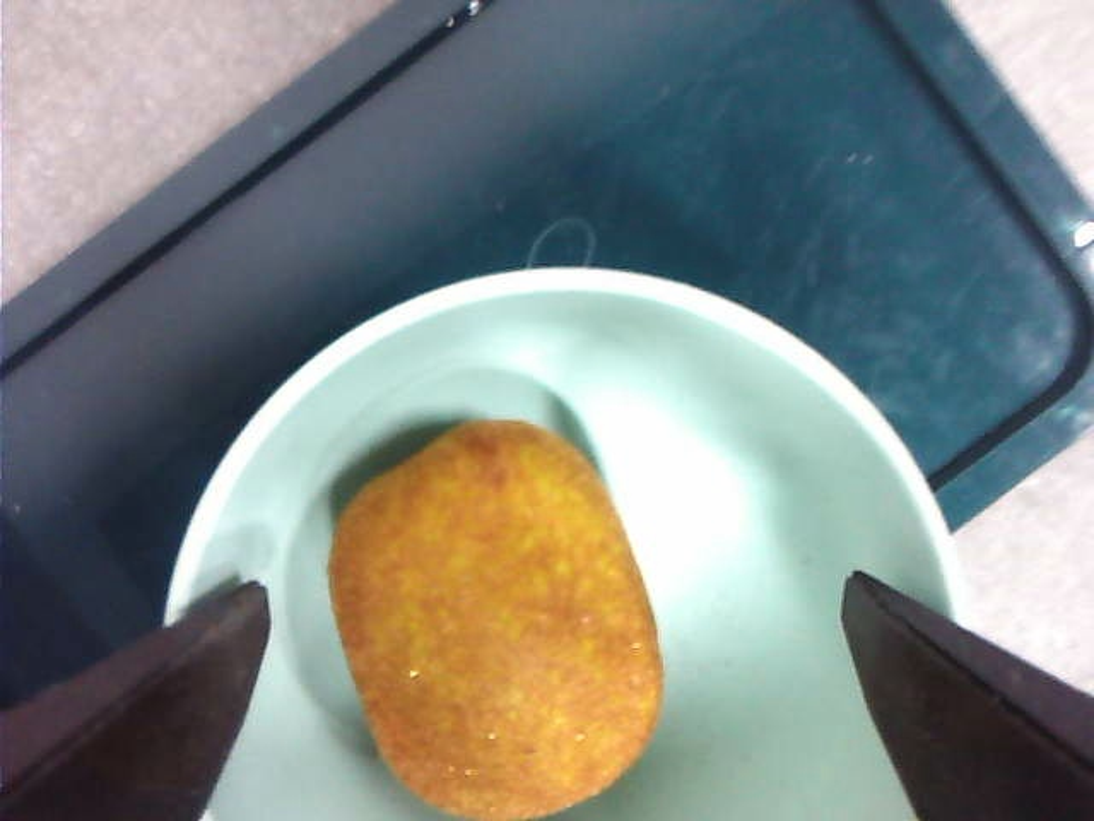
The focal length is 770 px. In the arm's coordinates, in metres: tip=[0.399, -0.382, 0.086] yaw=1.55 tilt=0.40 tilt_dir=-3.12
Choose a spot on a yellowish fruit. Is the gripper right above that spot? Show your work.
Yellowish fruit: at (498, 621)
Spot straight below the gripper: (566, 587)
Error right in the image ≈ -0.012 m
Error up in the image ≈ -0.005 m
Image right, in the arm's axes = (cos(yaw), sin(yaw)) = (cos(1.55), sin(1.55)) = (0.021, 1.000)
Image up, in the arm's axes = (-sin(yaw), cos(yaw)) = (-1.000, 0.021)
Move = error right × image right + error up × image up = -0.012 × (0.021, 1.000) + (-0.005) × (-1.000, 0.021) = (0.005, -0.012) m
Target = tip + move = (0.399, -0.382) + (0.005, -0.012) = (0.404, -0.394) m
Distance to move = √(0.005² + (-0.012)²) = 0.013 m
Lined up (within 0.02 m)? 0.013 < 0.02, so yes
